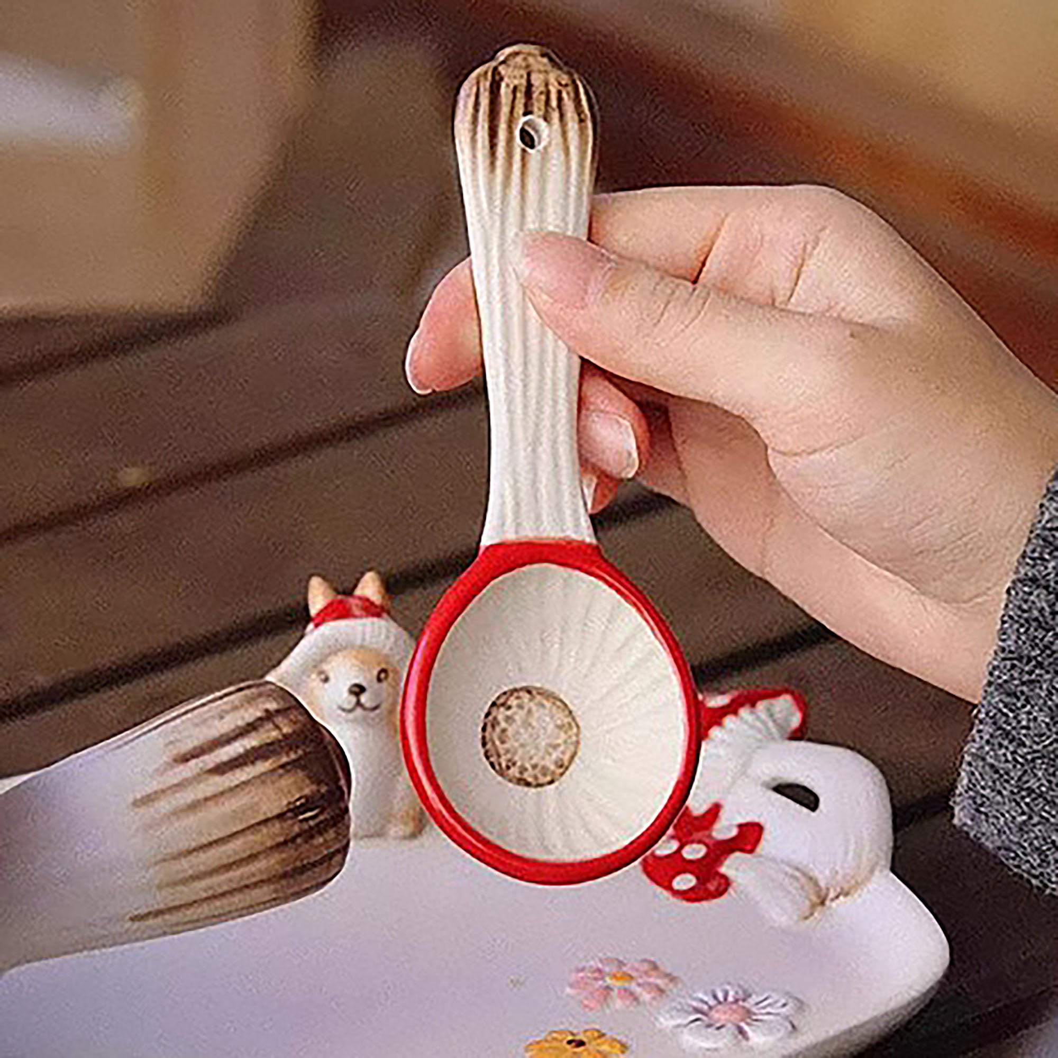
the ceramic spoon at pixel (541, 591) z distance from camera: 25.1 in
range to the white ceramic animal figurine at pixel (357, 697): 27.7 in
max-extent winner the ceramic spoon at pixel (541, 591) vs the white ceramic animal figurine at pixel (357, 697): the ceramic spoon
